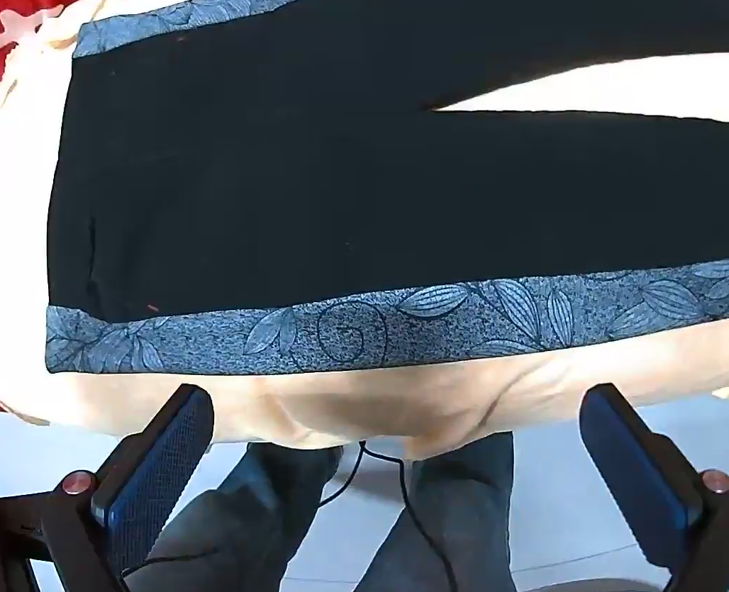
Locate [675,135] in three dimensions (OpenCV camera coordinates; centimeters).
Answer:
(21.5, -10.8, 23.1)

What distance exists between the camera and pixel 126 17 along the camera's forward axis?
12.31 inches

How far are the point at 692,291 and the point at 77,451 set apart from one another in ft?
4.101

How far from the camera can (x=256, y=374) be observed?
0.288 metres

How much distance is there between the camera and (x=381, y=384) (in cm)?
29.0

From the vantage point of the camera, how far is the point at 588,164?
242 mm

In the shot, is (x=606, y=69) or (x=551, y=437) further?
(x=551, y=437)

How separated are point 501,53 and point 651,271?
180mm

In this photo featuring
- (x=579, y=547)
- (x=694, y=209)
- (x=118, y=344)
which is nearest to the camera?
(x=694, y=209)

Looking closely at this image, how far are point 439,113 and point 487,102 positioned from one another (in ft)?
0.112

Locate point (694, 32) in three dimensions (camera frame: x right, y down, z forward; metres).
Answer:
(0.264, -0.208, 0.226)

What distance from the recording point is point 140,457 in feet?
0.266

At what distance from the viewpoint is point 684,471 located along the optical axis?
0.216 ft

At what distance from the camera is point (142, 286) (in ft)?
0.951

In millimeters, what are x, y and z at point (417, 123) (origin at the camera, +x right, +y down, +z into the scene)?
(33, -112, 267)

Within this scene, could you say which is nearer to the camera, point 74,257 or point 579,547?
point 74,257

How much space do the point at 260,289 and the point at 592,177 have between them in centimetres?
22.5

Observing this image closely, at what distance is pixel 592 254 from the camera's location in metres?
0.241

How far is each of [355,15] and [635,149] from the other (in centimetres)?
22.8

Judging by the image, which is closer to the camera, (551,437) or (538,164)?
(538,164)

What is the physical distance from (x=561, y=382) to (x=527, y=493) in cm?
62.2

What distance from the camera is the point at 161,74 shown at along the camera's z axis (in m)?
0.309

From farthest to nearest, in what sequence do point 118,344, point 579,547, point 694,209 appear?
1. point 579,547
2. point 118,344
3. point 694,209
